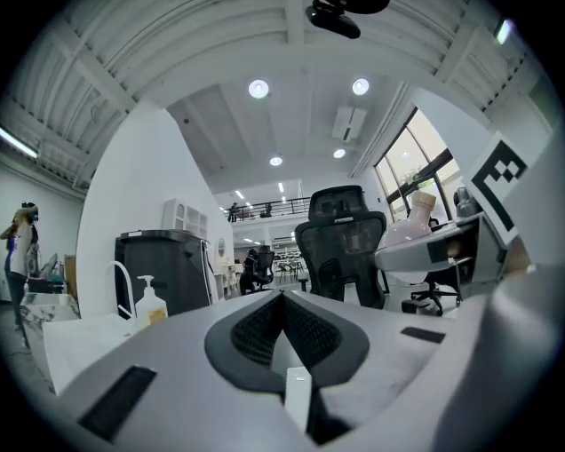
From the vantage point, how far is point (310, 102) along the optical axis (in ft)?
10.965

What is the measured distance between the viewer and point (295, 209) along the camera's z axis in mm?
6314

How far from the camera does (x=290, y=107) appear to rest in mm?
3530

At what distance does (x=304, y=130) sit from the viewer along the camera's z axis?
4.438m

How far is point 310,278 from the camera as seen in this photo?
0.785 m

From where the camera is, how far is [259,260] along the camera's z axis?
2.797m

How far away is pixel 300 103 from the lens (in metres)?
3.376

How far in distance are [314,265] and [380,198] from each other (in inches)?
229.62

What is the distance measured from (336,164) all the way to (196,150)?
20.411 feet

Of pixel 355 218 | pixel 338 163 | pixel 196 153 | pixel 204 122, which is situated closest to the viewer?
pixel 355 218

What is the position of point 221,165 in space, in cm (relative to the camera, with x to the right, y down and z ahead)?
(-287.3, -286.6, 570.4)

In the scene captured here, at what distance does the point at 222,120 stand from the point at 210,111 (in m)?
0.504

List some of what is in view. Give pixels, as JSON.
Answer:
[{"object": "bottle", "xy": [415, 224]}]

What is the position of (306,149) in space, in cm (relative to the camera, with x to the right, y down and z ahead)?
(106.5, -331.7, 530.7)

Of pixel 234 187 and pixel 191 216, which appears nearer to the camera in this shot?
pixel 191 216

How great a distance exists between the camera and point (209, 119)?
3496 millimetres

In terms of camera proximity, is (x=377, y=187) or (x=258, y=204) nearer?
(x=377, y=187)

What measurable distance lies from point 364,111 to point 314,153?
2.692 m
